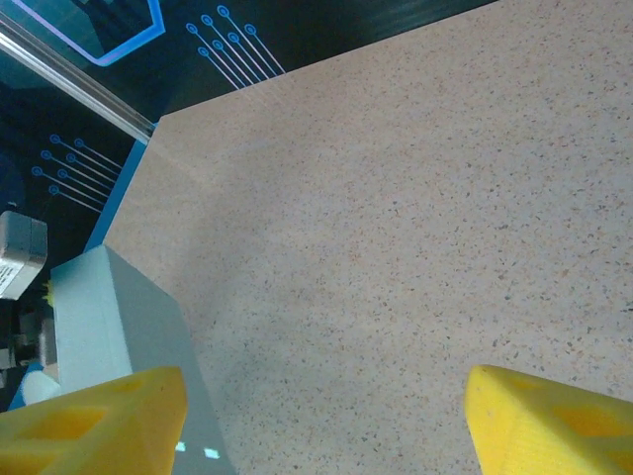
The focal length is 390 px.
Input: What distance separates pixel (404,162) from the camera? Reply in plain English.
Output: Its depth is about 40.9 centimetres.
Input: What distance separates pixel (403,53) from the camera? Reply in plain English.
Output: Its depth is about 48.2 centimetres.
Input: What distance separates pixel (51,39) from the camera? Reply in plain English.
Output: Its depth is about 69.3 centimetres.
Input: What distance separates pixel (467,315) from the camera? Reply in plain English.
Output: Its depth is about 30.9 centimetres.
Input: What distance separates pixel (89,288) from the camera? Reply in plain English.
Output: Its depth is about 28.1 centimetres.
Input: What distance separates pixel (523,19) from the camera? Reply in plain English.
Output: Its depth is about 39.9 centimetres.
